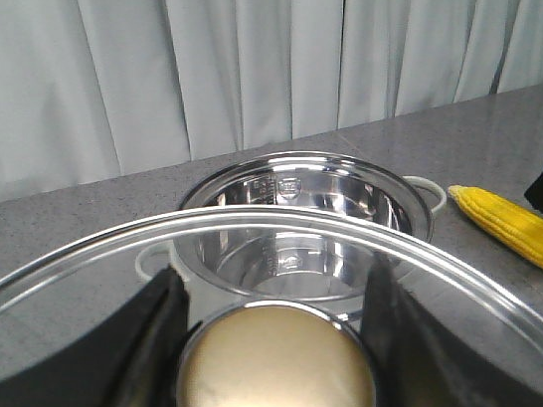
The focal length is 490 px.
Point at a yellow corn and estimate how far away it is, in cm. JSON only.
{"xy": [526, 233], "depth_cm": 56.4}
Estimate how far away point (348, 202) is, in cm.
53.5
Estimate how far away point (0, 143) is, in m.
0.699
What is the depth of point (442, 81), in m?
0.961
